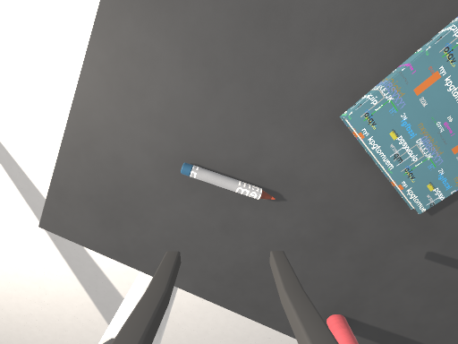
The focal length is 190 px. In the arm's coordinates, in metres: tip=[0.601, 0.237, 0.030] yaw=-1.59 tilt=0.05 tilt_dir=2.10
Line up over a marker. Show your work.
Marker: pixel (224, 182)
Going straight down, the gripper lands at: (229, 188)
Offset right in the picture ≈ -0.006 m
Offset up in the picture ≈ 0.007 m
Picture right, in the arm's axes = (cos(yaw), sin(yaw)) = (cos(-1.59), sin(-1.59)) = (-0.019, -1.000)
Picture up, in the arm's axes = (-sin(yaw), cos(yaw)) = (1.000, -0.019)
Move = offset right × picture right + offset up × picture up = -0.006 × (-0.019, -1.000) + 0.007 × (1.000, -0.019) = (0.007, 0.006) m
Target = tip + move = (0.601, 0.237) + (0.007, 0.006) = (0.608, 0.243) m
Distance to move = √(0.007² + 0.006²) = 0.009 m
Lined up before the move (within 0.02 m)? 0.009 < 0.02, so yes
